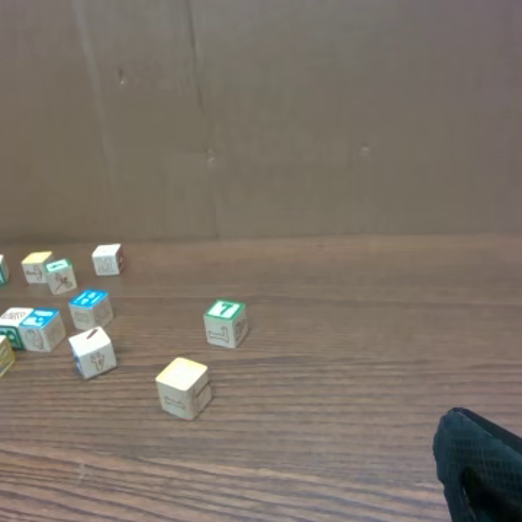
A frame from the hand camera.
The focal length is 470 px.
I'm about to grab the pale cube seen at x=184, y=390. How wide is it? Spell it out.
Five centimetres.
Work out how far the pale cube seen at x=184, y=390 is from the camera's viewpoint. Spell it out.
Thirty-four centimetres.
